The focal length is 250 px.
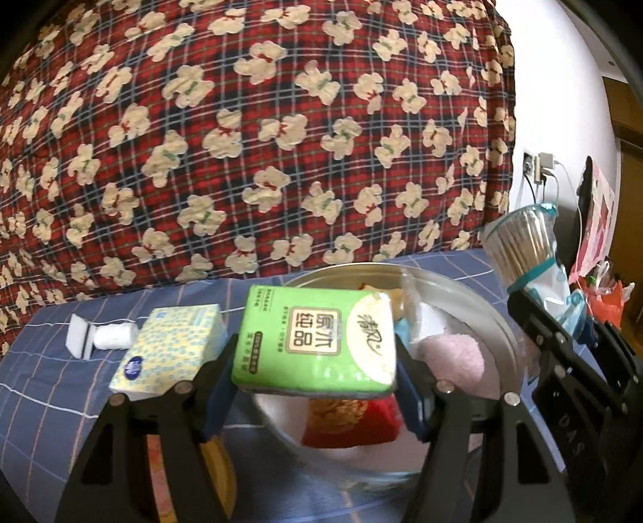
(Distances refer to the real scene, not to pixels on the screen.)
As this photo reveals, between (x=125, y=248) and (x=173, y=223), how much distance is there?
4.06 inches

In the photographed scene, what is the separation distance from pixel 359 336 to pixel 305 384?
0.098ft

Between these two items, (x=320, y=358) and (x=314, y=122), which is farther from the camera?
(x=314, y=122)

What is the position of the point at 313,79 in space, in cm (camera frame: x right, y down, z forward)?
(-0.1, -30.2, 29.3)

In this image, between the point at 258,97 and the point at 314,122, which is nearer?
the point at 258,97

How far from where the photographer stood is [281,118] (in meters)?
0.31

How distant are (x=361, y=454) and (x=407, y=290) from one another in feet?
0.60

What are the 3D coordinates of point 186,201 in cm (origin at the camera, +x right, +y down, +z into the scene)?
(-19.6, -11.3, 32.9)

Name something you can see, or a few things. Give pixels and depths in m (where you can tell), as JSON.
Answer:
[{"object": "blue checked cloth", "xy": [48, 394]}, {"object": "small white block", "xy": [78, 334]}, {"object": "green tissue pack", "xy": [317, 339], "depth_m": 0.098}, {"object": "metal basin", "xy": [498, 334], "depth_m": 0.209}, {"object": "yellow dotted tissue box", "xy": [173, 350], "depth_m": 0.193}, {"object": "pink fluffy cloth", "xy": [454, 358], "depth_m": 0.200}]

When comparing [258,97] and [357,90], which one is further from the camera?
[357,90]

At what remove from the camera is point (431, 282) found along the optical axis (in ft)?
0.99

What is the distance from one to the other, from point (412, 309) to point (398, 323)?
0.07m

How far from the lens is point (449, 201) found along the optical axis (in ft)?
1.55

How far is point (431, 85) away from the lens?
0.34 m

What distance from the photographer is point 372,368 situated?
0.09 m

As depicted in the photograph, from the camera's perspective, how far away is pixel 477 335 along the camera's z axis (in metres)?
0.25

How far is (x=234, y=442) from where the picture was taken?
0.17 metres

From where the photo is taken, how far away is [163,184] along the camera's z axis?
0.30 meters
